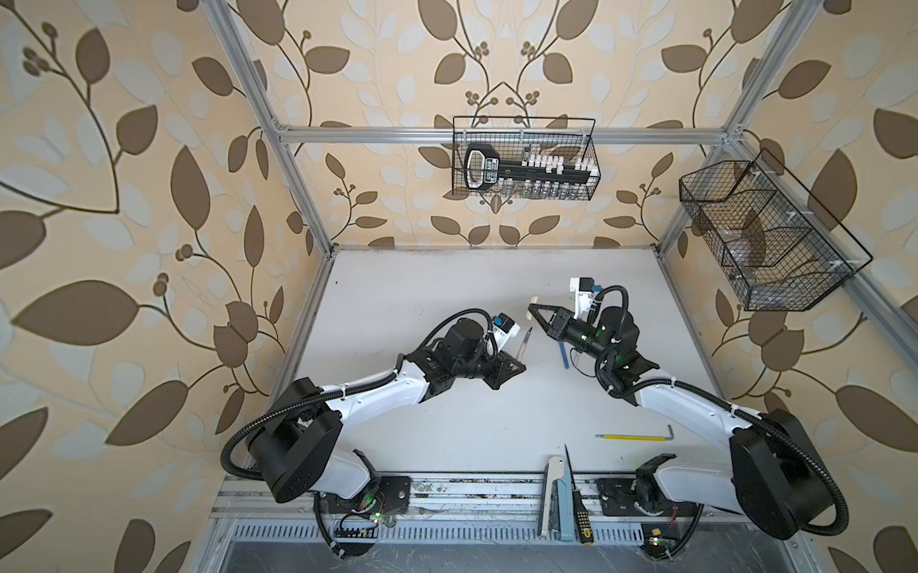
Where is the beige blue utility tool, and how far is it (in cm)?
(554, 478), 74.9 cm
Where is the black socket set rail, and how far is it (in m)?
(539, 175), 0.835 m
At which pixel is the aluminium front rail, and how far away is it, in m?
(358, 512), 0.666 m
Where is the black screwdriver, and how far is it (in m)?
(584, 528), 0.690 m
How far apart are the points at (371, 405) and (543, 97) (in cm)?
80.1
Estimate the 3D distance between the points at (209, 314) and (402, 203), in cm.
59.5
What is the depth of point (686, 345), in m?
1.000
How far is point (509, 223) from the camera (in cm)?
118.4
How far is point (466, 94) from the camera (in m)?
0.870
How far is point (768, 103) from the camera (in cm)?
83.9
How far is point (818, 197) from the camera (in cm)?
67.8
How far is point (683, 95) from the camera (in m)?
0.867
